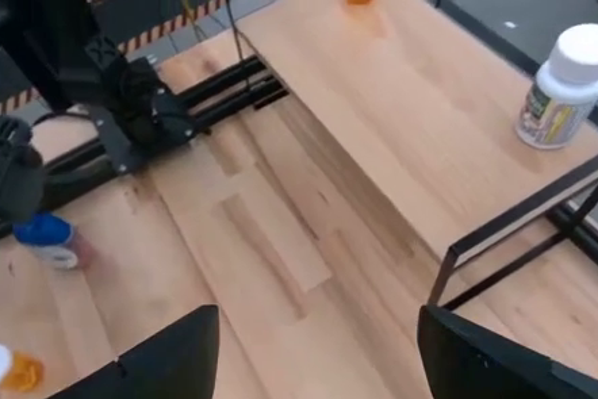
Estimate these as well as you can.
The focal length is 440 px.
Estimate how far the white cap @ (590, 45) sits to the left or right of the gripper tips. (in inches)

right 8.6

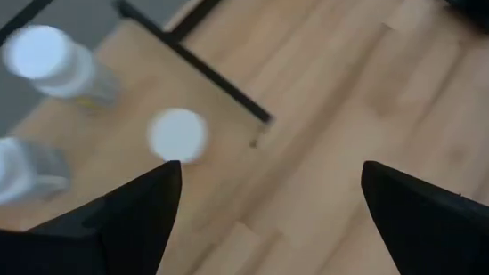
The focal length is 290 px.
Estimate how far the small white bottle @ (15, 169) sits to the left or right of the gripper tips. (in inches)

left 7.3

